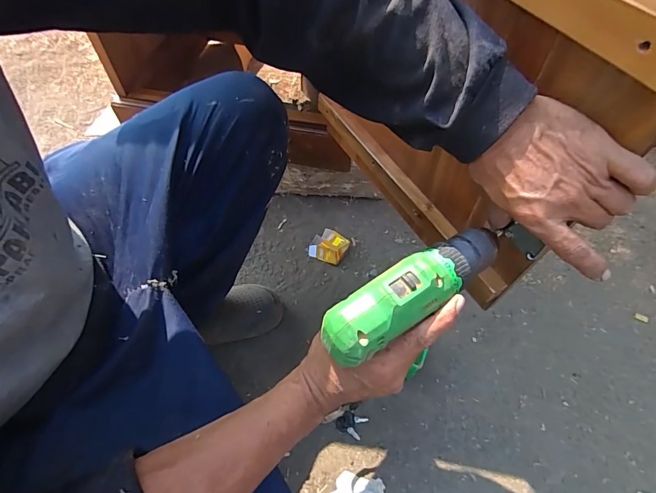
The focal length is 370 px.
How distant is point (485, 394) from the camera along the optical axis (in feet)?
2.09

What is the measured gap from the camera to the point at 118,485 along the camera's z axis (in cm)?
24.3

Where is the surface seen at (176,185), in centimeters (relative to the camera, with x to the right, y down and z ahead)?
(-16.5, -6.7, 40.8)

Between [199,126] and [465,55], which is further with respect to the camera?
[199,126]

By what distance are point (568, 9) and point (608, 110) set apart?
0.07 meters

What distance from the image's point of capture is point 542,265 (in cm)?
79.5

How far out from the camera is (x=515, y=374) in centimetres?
65.3

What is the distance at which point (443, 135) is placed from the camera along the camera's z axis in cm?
28.6

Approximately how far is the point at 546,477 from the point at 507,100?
590 millimetres

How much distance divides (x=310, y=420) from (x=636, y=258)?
83.8 cm

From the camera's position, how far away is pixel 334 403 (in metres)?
0.34

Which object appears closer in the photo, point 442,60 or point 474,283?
point 442,60

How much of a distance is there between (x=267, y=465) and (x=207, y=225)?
289 millimetres

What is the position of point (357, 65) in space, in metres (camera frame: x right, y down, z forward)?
(0.023, -0.139, 0.288)

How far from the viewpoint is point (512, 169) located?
0.28 m

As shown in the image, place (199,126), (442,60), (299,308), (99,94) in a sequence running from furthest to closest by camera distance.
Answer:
(99,94), (299,308), (199,126), (442,60)

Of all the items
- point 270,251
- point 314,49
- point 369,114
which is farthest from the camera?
point 270,251

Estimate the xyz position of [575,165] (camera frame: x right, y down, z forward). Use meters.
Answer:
(0.176, -0.057, 0.266)

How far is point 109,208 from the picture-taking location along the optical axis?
42.6 cm

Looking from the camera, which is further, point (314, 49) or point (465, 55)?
point (314, 49)

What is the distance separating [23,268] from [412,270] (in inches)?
11.00

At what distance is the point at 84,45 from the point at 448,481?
170.8 cm

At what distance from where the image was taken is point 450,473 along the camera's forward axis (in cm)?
57.3
